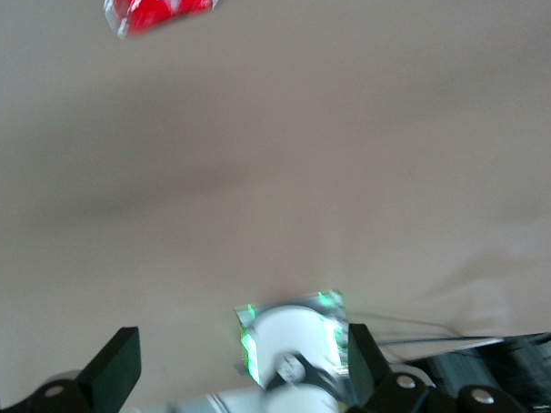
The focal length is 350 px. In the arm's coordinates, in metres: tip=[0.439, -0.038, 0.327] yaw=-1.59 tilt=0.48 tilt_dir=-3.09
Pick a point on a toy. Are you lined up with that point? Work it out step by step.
Toy: pixel (163, 4)
Where the gripper would land: (248, 106)
Gap right in the image ≈ -0.085 m
Gap up in the image ≈ 0.116 m
Image right, in the arm's axes = (cos(yaw), sin(yaw)) = (cos(-1.59), sin(-1.59)) = (-0.019, -1.000)
Image up, in the arm's axes = (-sin(yaw), cos(yaw)) = (1.000, -0.019)
Move = gap right * image right + gap up * image up = -0.085 * (-0.019, -1.000) + 0.116 * (1.000, -0.019) = (0.118, 0.083) m
Target = tip + move = (0.439, -0.038) + (0.118, 0.083) = (0.557, 0.045) m
Distance to move = sqrt(0.118^2 + 0.083^2) = 0.144 m
Lined up (within 0.02 m)? 0.144 >= 0.02, so no
